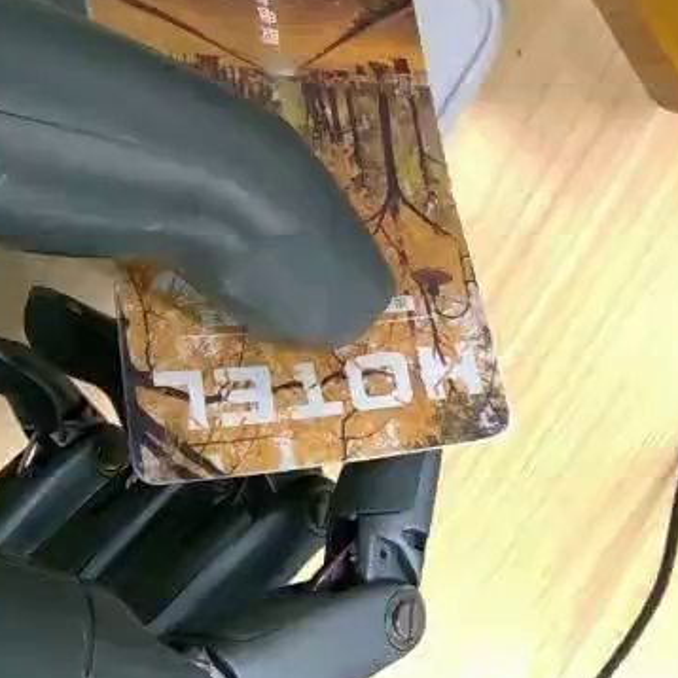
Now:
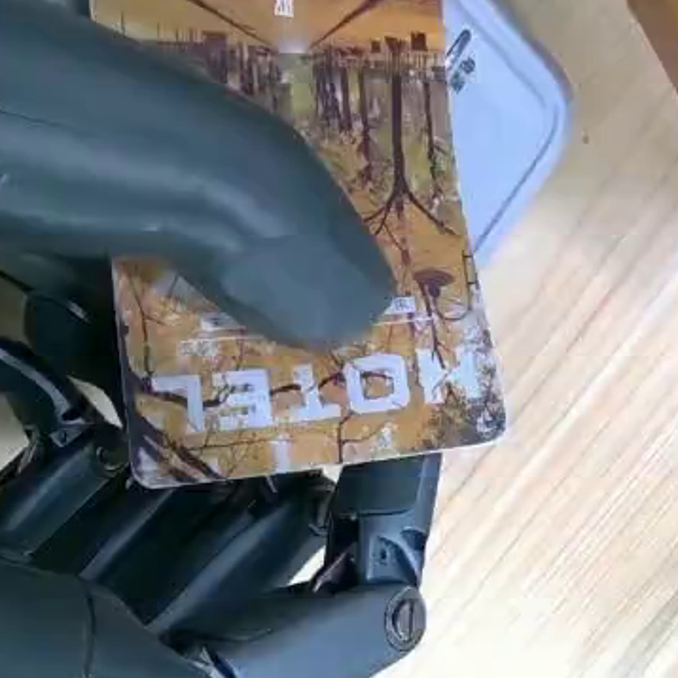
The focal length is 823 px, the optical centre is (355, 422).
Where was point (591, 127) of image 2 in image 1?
[522, 41]
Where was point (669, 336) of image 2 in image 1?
[609, 246]
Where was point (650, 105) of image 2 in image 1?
[573, 20]
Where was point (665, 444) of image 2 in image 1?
[615, 354]
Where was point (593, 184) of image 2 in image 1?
[528, 96]
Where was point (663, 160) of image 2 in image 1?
[590, 73]
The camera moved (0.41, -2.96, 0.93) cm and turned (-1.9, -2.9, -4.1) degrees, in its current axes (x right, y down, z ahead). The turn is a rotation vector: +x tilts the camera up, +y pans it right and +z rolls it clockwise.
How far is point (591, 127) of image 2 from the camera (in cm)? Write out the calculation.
In image 1: (522, 41)
Lens distortion: small
Corrected for the turn = (522, 41) rotated by (1.9, 2.9, 4.1) degrees = (598, 17)
Disparity in y = 17 − 127 = -110 px
Pixels from centre = 17 − 422 = -405 px
Depth = (focal length × move down − pixels from centre × move ahead) / disparity = (823 × (-2.96) − (-405) × 0.93) / (-110) = (-2436.08 − (-376.65)) / (-110) = -2059.43 / (-110) = 18.7 cm
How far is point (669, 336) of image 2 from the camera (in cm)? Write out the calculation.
In image 1: (609, 246)
Lens distortion: small
Corrected for the turn = (609, 246) rotated by (1.9, 2.9, 4.1) degrees = (671, 235)
Disparity in y = 235 − 336 = -101 px
Pixels from centre = 235 − 422 = -187 px
Depth = (focal length × move down − pixels from centre × move ahead) / disparity = (823 × (-2.96) − (-187) × 0.93) / (-101) = (-2436.08 − (-173.91)) / (-101) = -2262.17 / (-101) = 22.4 cm
